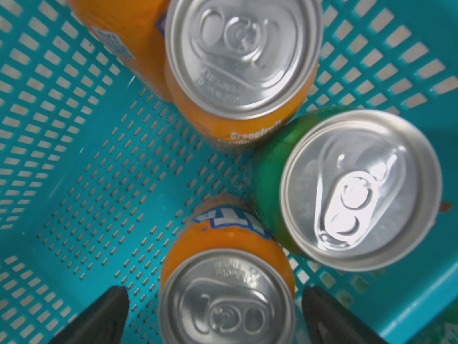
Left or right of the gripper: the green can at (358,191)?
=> right
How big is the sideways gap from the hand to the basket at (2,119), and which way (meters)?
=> 0.141 m to the left
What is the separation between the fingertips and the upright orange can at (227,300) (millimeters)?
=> 25 mm
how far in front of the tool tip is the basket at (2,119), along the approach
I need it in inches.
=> 2.9 in
